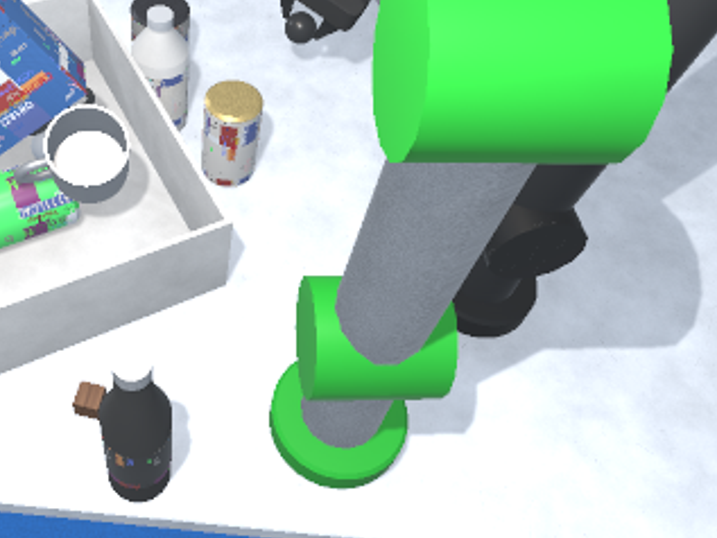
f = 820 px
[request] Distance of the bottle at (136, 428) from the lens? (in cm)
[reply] Approx. 63.6cm
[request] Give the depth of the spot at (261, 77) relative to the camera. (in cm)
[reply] Approx. 109.5cm
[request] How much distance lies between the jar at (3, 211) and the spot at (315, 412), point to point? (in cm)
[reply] Approx. 38.4cm
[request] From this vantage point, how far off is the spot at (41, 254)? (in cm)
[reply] Approx. 87.9cm
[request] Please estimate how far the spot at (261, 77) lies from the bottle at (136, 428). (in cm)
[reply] Approx. 60.0cm
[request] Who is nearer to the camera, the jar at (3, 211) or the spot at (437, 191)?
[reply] The spot at (437, 191)
